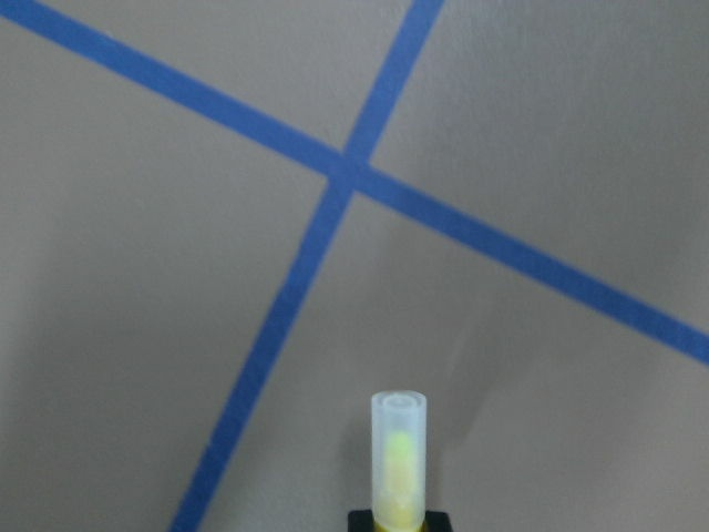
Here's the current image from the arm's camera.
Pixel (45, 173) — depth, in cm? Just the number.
18.3

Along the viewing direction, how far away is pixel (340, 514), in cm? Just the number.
19.3

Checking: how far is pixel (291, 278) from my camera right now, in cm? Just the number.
18.6

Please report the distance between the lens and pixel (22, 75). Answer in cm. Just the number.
18.0

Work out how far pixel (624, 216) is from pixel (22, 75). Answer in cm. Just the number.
22.0

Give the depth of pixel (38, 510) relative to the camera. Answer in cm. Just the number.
19.3

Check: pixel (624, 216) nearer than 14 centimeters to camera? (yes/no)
No.

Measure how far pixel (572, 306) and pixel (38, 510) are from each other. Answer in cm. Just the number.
21.5

